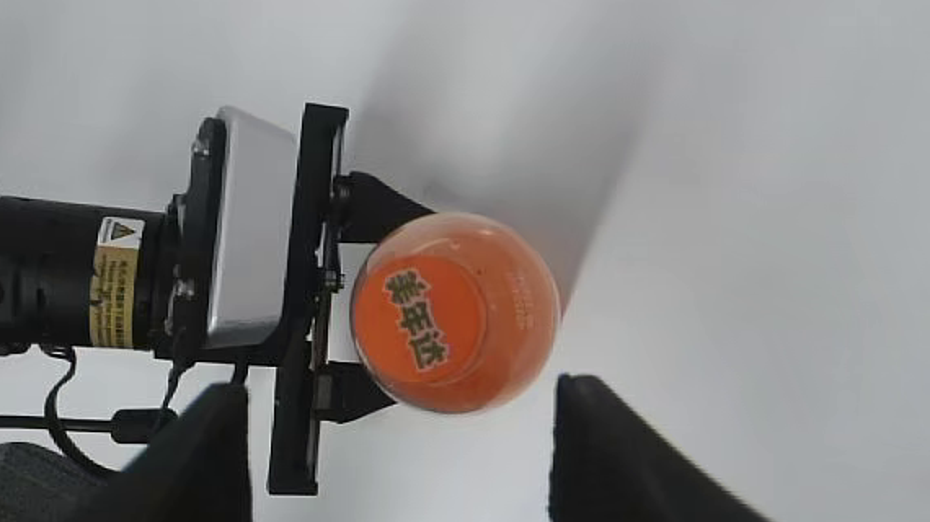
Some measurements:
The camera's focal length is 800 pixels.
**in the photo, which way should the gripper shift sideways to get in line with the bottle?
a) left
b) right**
b)

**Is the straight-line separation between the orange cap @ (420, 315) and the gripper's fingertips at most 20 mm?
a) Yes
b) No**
b)

